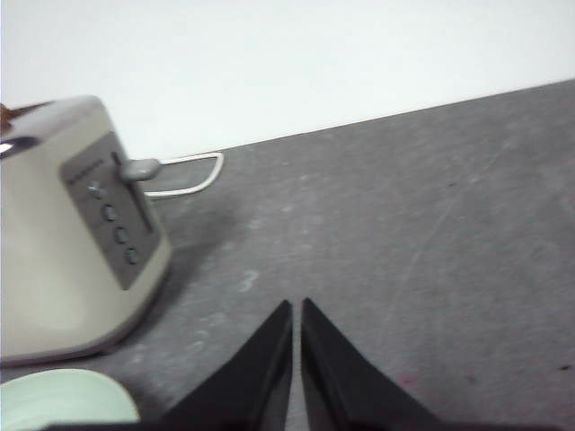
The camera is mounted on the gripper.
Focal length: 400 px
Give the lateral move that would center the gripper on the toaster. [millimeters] left 151 mm
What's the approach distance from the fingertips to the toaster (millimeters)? about 162 mm
